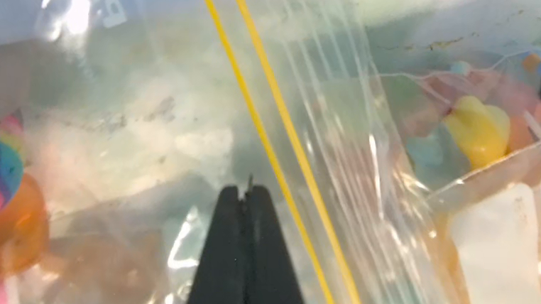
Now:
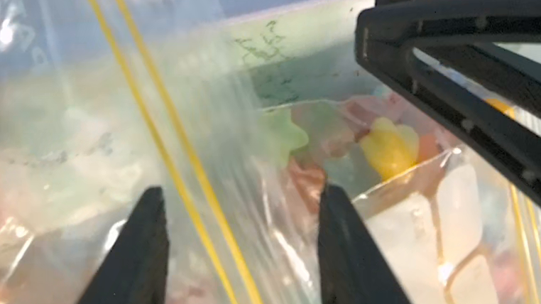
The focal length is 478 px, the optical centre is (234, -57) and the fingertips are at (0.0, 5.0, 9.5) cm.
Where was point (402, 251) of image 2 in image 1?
[503, 243]
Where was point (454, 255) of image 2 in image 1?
out of view
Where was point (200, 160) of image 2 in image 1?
[301, 132]
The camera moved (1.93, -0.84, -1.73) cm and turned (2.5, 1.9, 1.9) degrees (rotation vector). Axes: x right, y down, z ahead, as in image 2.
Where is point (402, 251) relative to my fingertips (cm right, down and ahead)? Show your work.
Match in image 1: (503, 243)
Lens distortion: small
With the camera's turn undone = (503, 243) rotated by (-2.5, -1.9, -1.9) degrees = (500, 258)
Parallax in x = 500 − 402 = 98 px
Pixels from centre = 500 − 234 = 266 px
Depth = (focal length × move right − pixels from centre × move ahead) ÷ parallax = (478 × 1.93 − 266 × (-1.73)) ÷ 98 = (922.54 − (-460.18)) ÷ 98 = 1382.72 ÷ 98 = 14.1 cm
Right of the camera ≈ 5.0 cm
Down from the camera ≈ 8.5 cm
From the fingertips = (right, down, depth) − fingertips = (5.0, 8.5, 14.1) − (0.0, 5.0, 9.5) = (5.0, 3.5, 4.6) cm
Between the fingers? no
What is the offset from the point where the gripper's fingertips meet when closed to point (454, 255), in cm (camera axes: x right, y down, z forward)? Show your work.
Match in image 1: out of view, so can't triangulate
Estimated depth ≈ 15.2 cm
Right of the camera ≈ 7.0 cm
Down from the camera ≈ 9.3 cm
From the fingertips = (right, down, depth) − fingertips = (7.0, 9.3, 15.2) − (0.0, 5.0, 9.5) = (7.0, 4.3, 5.7) cm
Between the fingers? no
